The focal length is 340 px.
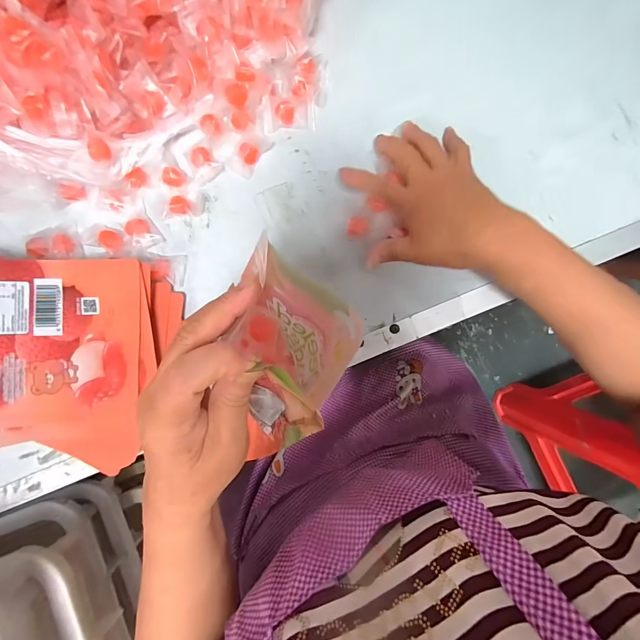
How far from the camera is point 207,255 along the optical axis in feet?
1.178

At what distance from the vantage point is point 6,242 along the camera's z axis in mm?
376

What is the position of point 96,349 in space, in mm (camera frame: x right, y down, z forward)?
(-217, 29, 325)

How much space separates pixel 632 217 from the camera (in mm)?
341

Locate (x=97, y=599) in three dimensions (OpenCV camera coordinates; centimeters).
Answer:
(-25.9, 32.4, 38.9)

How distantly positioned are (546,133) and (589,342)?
23.4 centimetres

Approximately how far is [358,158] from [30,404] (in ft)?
1.340

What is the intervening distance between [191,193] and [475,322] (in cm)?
88.1

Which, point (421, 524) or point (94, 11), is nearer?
point (421, 524)

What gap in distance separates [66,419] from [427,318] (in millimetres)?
373

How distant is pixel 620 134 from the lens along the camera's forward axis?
1.137ft

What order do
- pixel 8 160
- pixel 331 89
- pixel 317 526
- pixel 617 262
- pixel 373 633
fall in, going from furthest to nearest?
1. pixel 617 262
2. pixel 331 89
3. pixel 8 160
4. pixel 317 526
5. pixel 373 633

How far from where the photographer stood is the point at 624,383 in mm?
271

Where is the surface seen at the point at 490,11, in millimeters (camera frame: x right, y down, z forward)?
(183, -331, 361)

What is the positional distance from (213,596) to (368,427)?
211 mm

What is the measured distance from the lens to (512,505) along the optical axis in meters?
0.223

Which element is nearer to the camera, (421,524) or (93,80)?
(421,524)

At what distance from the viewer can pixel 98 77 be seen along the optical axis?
11.83 inches

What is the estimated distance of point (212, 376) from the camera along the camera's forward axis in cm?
15.6

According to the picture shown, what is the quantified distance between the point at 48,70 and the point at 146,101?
0.247 feet

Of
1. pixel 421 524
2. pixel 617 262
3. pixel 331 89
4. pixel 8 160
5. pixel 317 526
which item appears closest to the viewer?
pixel 421 524

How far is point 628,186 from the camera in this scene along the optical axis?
1.141 feet

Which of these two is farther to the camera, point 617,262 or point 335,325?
point 617,262
